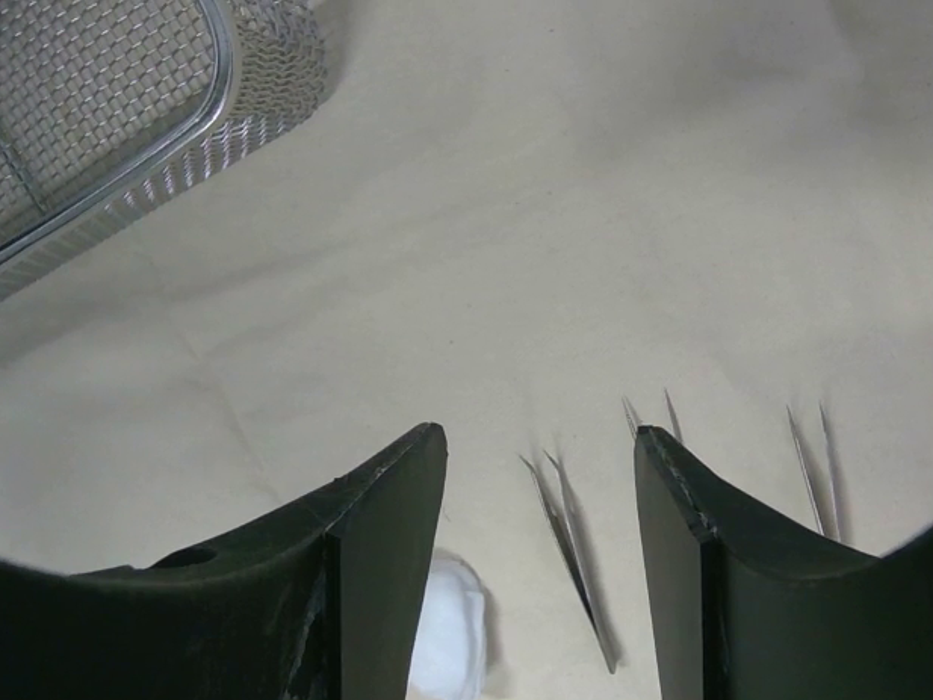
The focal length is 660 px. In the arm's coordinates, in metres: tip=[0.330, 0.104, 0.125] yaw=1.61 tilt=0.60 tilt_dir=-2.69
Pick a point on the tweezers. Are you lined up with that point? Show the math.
Tweezers: at (564, 519)
Where the gripper would land if lowered straight down: (630, 315)
Error right in the picture: about -0.028 m
Error up in the picture: about -0.095 m
Picture right, in the arm's axes = (cos(yaw), sin(yaw)) = (cos(1.61), sin(1.61)) = (-0.039, 0.999)
Picture up, in the arm's axes = (-sin(yaw), cos(yaw)) = (-0.999, -0.039)
Move = error right * picture right + error up * picture up = -0.028 * (-0.039, 0.999) + (-0.095) * (-0.999, -0.039) = (0.096, -0.024) m
New position = tip + move = (0.330, 0.104) + (0.096, -0.024) = (0.426, 0.080) m
Distance to move = sqrt(0.096^2 + (-0.024)^2) = 0.099 m
Lined up (within 0.02 m)? 0.099 >= 0.02, so no
